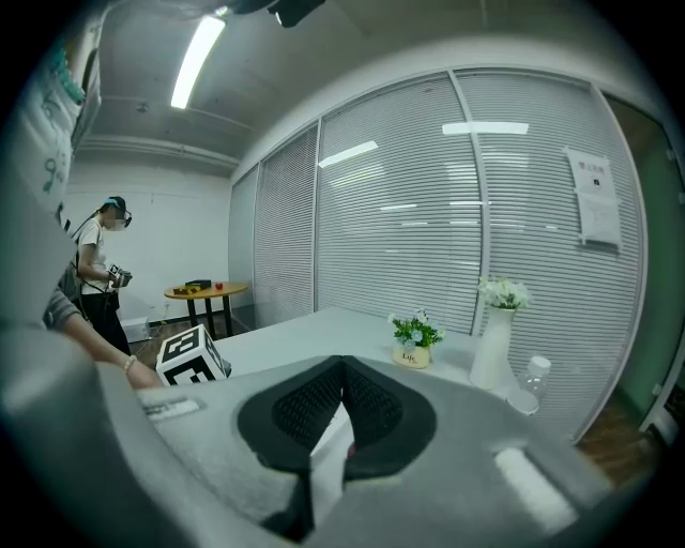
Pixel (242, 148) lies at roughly 2.265 m from the camera.
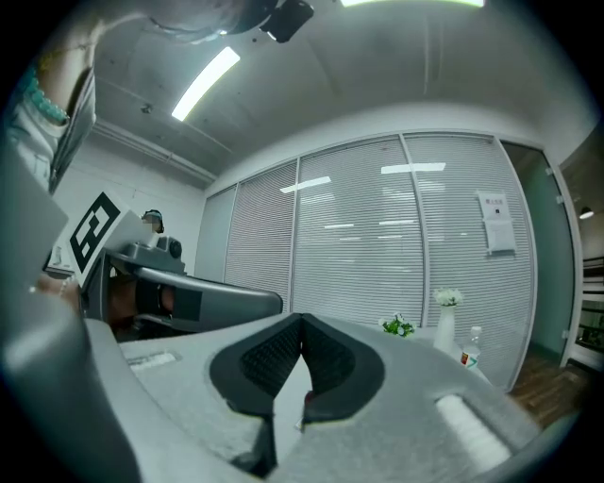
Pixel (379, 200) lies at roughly 1.093 m from the camera.
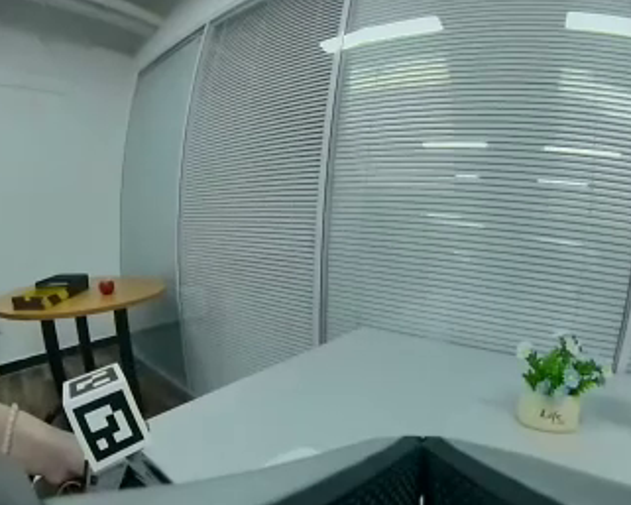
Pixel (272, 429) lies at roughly 0.483 m from the camera.
